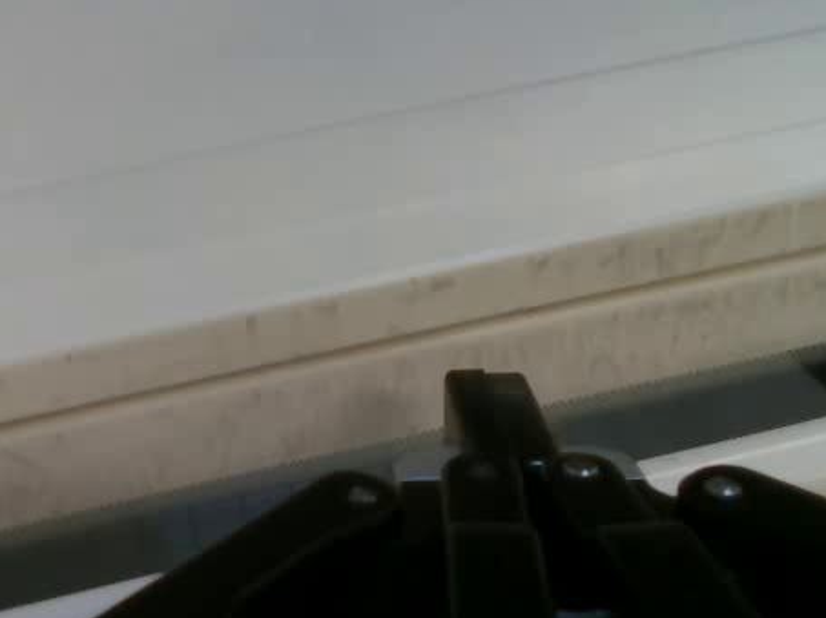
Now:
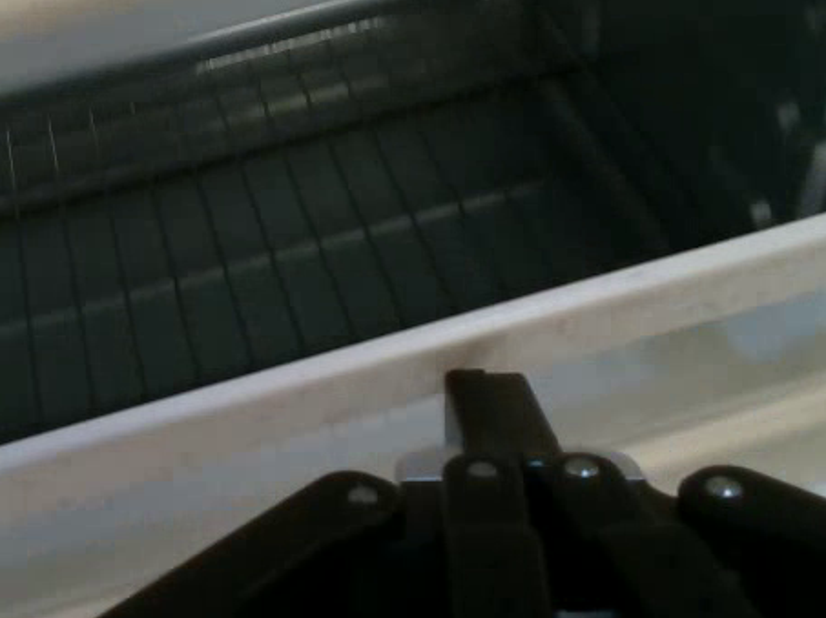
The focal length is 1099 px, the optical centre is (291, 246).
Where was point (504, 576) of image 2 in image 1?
on the gripper
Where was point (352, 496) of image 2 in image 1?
on the gripper
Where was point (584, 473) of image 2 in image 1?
on the gripper
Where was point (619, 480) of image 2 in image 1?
on the gripper
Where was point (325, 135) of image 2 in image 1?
hidden
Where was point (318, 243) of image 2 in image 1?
hidden
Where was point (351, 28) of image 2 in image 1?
hidden
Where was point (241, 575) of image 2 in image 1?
on the gripper
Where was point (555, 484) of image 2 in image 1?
on the gripper
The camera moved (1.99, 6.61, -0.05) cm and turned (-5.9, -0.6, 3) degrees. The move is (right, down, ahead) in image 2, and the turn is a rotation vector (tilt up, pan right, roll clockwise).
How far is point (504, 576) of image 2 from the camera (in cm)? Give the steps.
In image 1: it moves with the camera, so can't triangulate
Depth by eye ≈ 10.7 cm
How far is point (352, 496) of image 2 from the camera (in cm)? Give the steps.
In image 1: it moves with the camera, so can't triangulate
Depth by eye ≈ 13.2 cm
